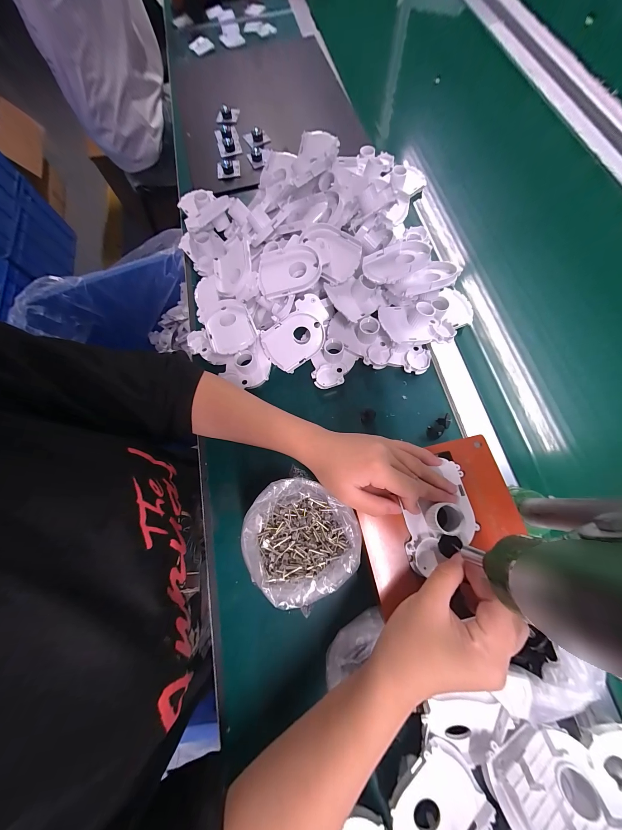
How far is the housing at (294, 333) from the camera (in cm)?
36.8
